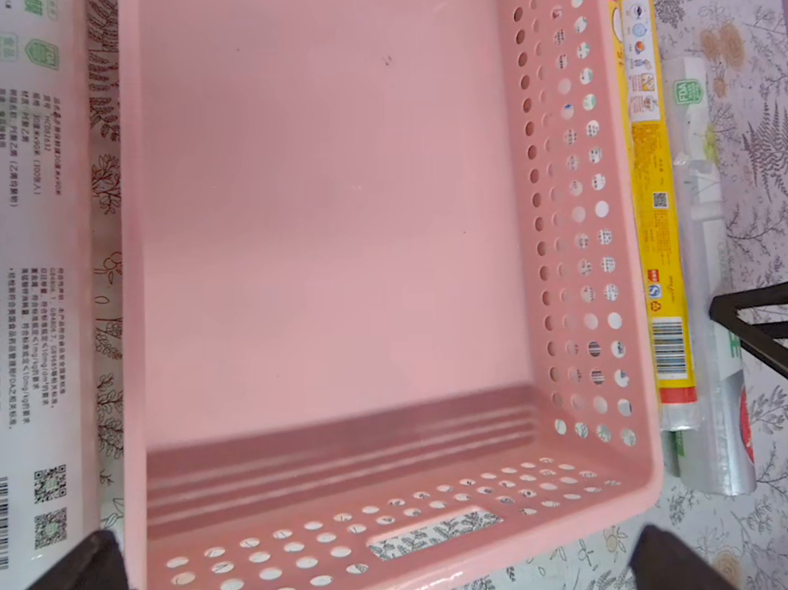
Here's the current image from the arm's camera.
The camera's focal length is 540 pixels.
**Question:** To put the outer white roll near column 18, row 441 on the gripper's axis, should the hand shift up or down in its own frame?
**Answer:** down

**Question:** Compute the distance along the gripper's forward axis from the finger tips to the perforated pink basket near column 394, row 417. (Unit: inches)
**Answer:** 6 in

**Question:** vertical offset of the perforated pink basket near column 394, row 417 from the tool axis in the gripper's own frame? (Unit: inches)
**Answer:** 5 in down

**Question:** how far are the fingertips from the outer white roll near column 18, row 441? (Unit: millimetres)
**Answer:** 151 mm

